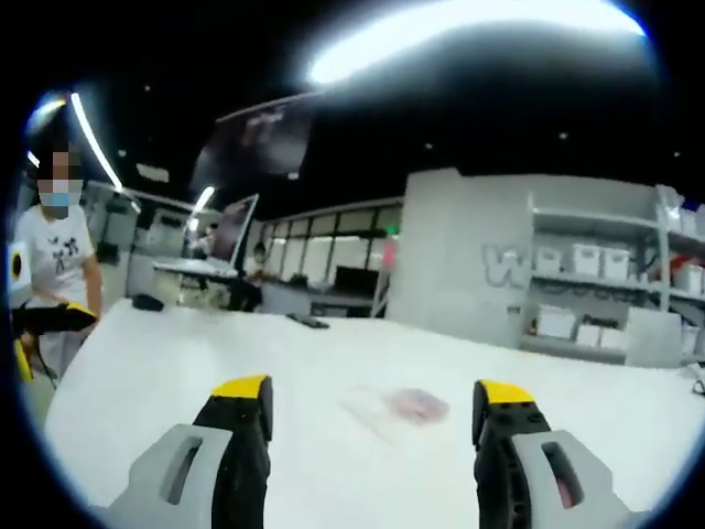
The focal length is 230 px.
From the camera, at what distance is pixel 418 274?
291.8cm

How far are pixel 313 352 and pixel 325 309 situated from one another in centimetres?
202.7

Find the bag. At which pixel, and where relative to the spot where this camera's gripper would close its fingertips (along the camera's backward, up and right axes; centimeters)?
(402,406), offset (-18.4, -14.3, 4.1)

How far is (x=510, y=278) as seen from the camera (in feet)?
7.659

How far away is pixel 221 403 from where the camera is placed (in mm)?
70

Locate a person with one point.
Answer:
(55, 265)

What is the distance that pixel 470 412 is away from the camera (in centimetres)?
29.7

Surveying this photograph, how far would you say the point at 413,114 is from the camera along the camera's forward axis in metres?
2.100

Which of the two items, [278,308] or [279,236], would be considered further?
[279,236]

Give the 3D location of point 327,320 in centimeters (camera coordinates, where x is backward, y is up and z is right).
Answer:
(-94.5, -18.6, -16.7)

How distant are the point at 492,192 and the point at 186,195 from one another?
6.012 meters

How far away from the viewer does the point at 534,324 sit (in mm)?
1891

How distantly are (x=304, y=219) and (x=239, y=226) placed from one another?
191.18 inches

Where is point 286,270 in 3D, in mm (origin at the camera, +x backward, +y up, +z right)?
(-5288, 108, -1913)

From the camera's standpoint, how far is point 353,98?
6.625ft

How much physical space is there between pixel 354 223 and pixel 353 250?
0.568 meters

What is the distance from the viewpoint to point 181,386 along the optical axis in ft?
0.649

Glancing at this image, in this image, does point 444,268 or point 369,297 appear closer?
point 444,268

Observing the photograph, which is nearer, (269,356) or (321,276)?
(269,356)
